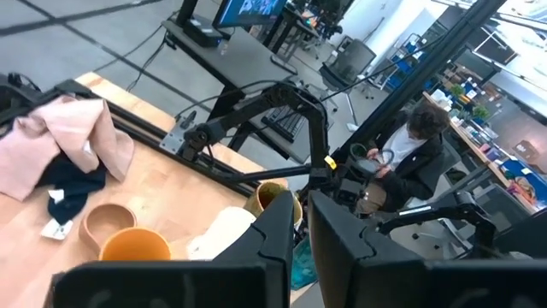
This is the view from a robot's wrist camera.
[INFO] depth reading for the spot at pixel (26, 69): 1.80 metres
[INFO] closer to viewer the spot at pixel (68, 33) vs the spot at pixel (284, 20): The spot at pixel (68, 33)
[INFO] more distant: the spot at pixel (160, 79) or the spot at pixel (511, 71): The spot at pixel (511, 71)
